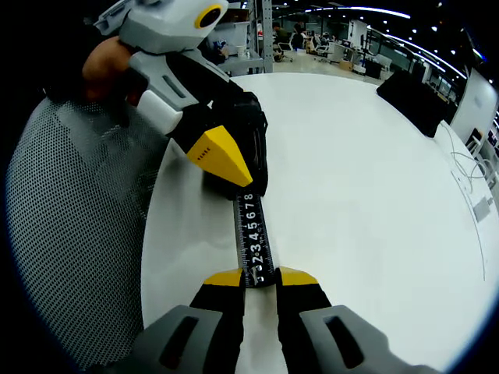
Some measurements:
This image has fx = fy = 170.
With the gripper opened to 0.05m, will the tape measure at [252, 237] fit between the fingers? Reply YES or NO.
YES.

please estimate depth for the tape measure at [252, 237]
5.0in.

